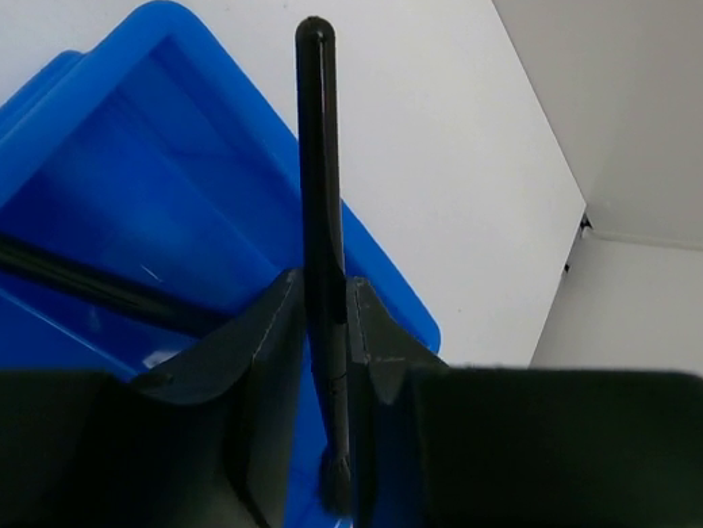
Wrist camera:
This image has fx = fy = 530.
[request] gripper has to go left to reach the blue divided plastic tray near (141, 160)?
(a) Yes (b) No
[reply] a
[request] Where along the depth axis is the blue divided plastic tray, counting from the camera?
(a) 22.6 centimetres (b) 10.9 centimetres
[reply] a
